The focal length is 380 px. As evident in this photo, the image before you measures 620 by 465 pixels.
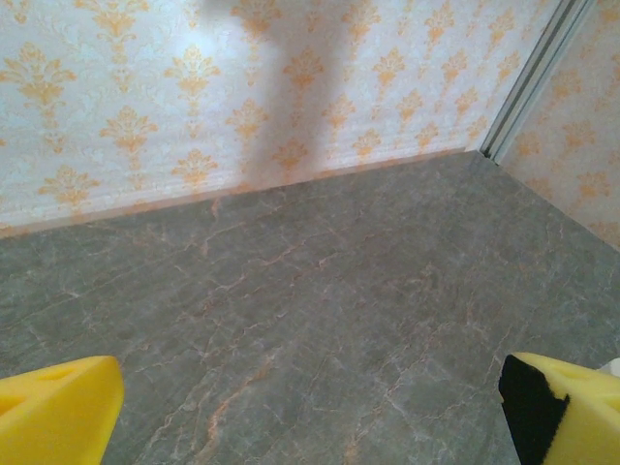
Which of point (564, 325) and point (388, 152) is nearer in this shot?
point (564, 325)

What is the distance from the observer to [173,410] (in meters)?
0.309

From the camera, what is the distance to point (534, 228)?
1.970ft

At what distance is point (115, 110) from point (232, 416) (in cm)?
32.5

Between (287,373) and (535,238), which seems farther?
(535,238)

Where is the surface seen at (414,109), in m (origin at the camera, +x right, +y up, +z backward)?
(0.182, 0.206, -0.634)

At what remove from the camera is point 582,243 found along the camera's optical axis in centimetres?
59.3

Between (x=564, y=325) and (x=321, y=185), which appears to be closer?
(x=564, y=325)

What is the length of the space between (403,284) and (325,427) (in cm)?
20.1

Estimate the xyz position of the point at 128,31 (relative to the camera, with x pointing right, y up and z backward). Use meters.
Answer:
(-0.169, 0.192, -0.359)

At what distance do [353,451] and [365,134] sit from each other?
459 millimetres

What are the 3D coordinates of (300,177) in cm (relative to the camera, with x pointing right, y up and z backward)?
(-0.7, 8.7, -59.6)

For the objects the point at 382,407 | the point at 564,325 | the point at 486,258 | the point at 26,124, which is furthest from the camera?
the point at 486,258

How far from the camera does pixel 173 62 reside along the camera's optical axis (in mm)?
398

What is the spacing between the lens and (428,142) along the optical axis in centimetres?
71.3

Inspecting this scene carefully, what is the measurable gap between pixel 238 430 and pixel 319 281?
182mm

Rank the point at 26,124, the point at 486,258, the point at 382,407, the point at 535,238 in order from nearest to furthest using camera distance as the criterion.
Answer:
the point at 382,407 → the point at 26,124 → the point at 486,258 → the point at 535,238

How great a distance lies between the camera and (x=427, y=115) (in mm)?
661

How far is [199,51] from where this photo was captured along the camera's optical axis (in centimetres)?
40.3

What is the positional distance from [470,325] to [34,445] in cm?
43.8

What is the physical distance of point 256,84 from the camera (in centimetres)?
46.2

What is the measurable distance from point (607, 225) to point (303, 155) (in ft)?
1.822

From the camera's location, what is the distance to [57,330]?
340 millimetres
